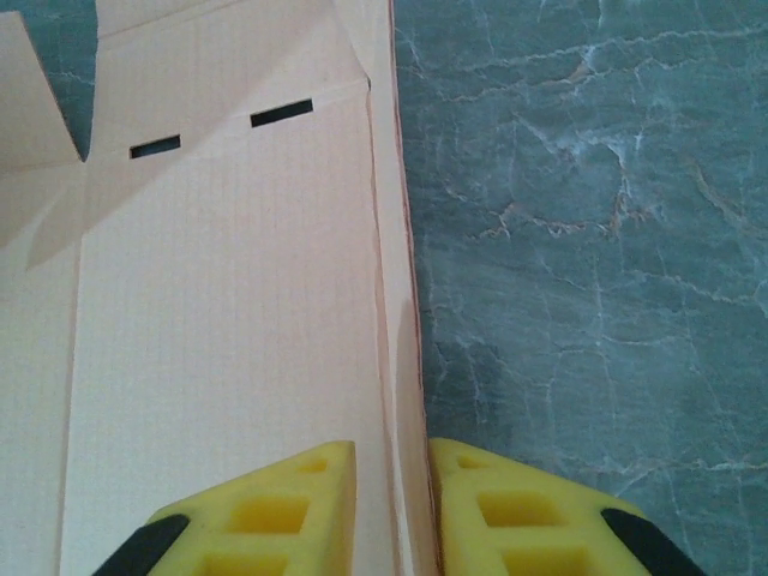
the salmon-orange thin card paper box at pixel (209, 312) sideways correction (inches; positive means left) ... +2.0
approach-axis distance from the fingertips to the salmon-orange thin card paper box at pixel (209, 312) (inches) ... 1.9
